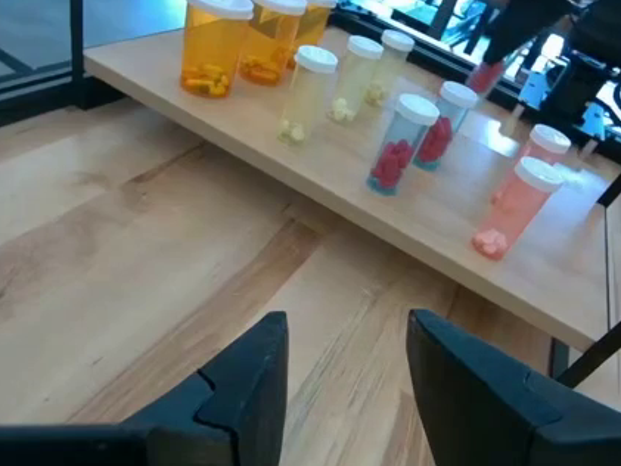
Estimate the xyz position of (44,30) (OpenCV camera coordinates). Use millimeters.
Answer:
(-899, -686, 1612)

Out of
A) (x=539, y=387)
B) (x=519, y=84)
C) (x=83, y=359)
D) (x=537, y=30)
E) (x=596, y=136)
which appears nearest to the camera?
(x=539, y=387)

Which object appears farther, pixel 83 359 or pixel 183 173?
pixel 183 173

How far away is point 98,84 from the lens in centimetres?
35.5

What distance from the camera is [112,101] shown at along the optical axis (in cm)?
37.6

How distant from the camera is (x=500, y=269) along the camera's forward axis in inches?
11.51

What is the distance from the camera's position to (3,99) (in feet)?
1.02

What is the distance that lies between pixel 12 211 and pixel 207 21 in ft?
0.55

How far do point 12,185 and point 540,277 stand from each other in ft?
1.06

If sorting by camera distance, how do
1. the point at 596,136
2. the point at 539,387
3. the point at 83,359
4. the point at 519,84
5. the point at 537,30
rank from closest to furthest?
the point at 539,387
the point at 83,359
the point at 537,30
the point at 596,136
the point at 519,84

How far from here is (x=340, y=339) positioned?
26.3cm

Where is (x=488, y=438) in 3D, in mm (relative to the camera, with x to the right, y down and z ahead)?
(26, 30, 68)

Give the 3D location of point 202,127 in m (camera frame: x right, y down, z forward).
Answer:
(-0.071, -0.069, 0.317)

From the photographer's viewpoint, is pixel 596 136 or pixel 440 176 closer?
pixel 440 176

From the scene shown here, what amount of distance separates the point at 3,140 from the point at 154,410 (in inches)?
12.22

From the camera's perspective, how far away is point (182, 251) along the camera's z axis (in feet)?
0.91

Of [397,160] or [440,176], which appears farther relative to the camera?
[440,176]

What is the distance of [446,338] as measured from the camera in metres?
0.09

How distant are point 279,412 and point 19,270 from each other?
204mm

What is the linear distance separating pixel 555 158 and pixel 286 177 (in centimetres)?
17.9

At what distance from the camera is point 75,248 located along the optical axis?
256 mm

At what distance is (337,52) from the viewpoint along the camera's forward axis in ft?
2.03

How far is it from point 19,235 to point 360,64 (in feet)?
0.84
